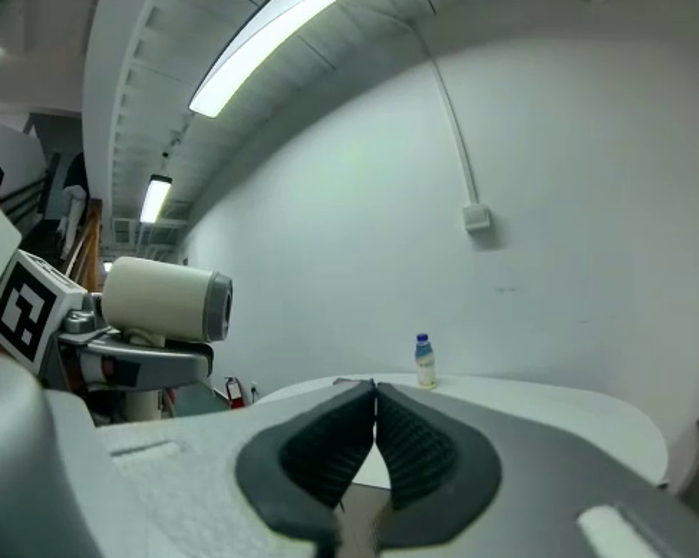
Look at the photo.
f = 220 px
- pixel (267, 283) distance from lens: 148.7 cm
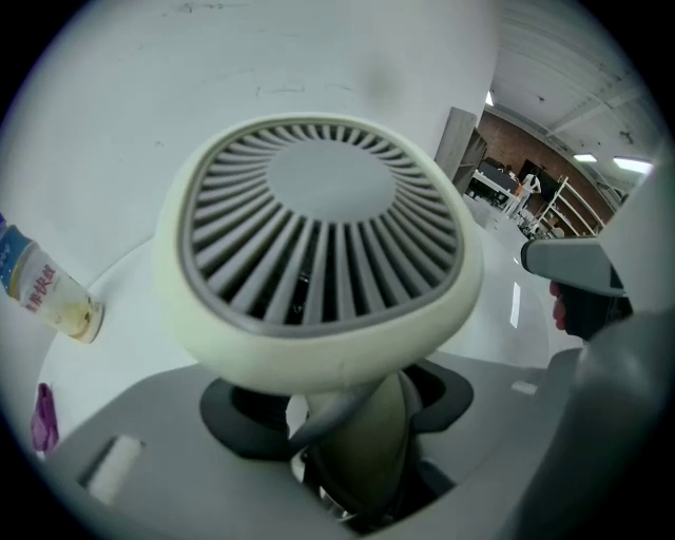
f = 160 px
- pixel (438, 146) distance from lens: 64.0 cm
